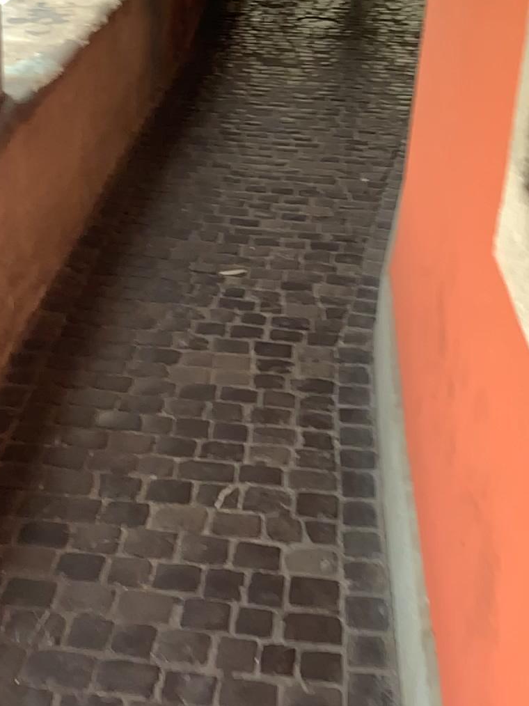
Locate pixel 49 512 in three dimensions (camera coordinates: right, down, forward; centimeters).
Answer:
(-46, 34, 236)

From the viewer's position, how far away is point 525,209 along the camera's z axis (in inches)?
58.7

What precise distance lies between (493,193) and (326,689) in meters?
0.90

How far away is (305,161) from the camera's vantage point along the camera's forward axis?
4632 millimetres

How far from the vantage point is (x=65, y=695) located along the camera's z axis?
1908 mm

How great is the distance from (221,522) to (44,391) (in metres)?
0.68

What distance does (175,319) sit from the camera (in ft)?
10.6

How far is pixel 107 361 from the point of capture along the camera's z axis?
117 inches

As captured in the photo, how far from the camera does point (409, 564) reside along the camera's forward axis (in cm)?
203

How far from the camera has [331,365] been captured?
3.01 metres

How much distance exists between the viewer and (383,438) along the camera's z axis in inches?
106

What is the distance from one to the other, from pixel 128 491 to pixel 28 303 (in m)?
0.85

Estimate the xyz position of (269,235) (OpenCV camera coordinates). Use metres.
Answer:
(0.01, -0.40, 3.87)

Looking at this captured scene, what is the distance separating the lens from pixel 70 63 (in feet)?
11.5

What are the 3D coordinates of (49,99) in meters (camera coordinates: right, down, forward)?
(-0.62, -0.73, 3.22)
